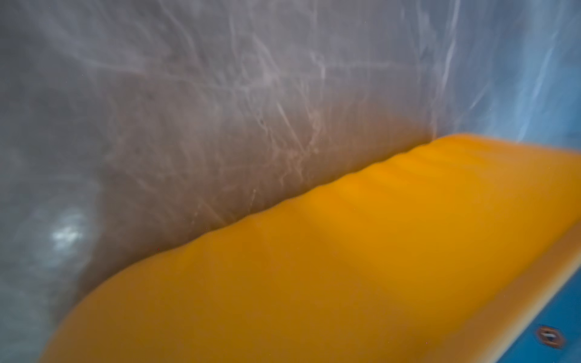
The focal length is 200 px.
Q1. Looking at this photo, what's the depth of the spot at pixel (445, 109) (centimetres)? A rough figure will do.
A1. Approx. 12 cm.

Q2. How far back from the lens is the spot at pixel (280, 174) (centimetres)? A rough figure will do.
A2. Approx. 8 cm.

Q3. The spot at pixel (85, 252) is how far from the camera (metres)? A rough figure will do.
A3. Approx. 0.06 m.

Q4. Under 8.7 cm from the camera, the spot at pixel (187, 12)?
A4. Yep.

